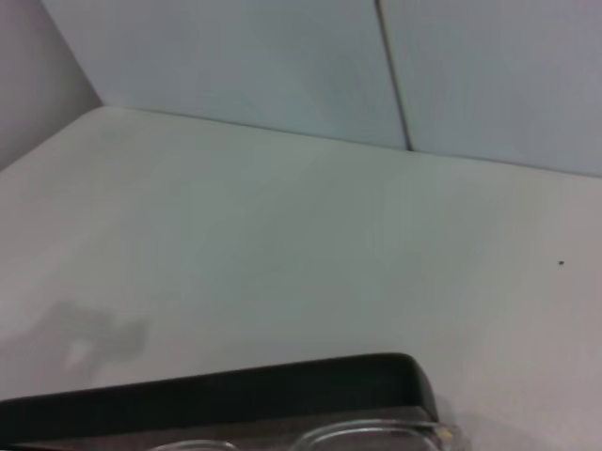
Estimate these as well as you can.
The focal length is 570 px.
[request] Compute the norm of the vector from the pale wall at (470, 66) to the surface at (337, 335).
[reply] The distance is about 0.17 m.
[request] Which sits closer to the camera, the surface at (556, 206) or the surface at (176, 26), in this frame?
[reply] The surface at (556, 206), by the look of it.
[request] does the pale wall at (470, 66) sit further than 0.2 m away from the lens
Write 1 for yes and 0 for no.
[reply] 1
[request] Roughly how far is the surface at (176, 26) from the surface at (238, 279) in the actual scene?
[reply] Looks like 0.23 m.
